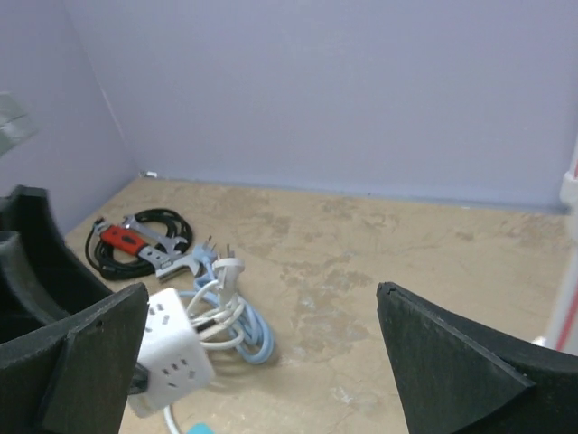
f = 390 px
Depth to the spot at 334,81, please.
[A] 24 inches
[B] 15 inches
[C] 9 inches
[A] 24 inches
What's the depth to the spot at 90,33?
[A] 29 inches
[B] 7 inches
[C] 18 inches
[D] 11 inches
[A] 29 inches
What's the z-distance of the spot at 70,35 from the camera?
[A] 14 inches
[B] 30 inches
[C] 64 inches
[B] 30 inches
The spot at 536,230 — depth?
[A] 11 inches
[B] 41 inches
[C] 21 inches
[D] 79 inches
[C] 21 inches
